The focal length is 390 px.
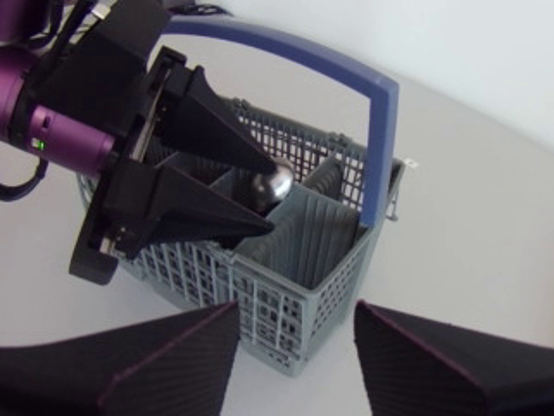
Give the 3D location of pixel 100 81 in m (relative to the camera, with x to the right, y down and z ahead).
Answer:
(-0.079, -0.056, 0.157)

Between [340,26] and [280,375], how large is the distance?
75.5cm

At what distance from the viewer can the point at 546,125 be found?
1.852 ft

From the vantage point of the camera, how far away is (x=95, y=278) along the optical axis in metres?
0.167

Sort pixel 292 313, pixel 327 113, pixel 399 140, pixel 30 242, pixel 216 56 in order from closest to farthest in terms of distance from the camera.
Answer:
pixel 292 313 < pixel 30 242 < pixel 399 140 < pixel 327 113 < pixel 216 56

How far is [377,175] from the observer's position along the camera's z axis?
0.684 feet

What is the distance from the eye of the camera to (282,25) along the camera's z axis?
92.2cm

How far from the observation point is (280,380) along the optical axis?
27.9cm

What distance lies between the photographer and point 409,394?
0.081m

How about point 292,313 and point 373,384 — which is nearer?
point 373,384

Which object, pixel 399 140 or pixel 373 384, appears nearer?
pixel 373 384

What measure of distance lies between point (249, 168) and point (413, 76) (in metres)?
0.599

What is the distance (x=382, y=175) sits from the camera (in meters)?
0.208

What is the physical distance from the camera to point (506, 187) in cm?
47.7

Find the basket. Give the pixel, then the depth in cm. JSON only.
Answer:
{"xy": [282, 290], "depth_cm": 20.9}

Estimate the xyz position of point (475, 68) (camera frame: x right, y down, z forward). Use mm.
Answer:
(361, -259, 622)

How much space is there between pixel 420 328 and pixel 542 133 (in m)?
0.676

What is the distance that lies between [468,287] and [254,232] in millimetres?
251
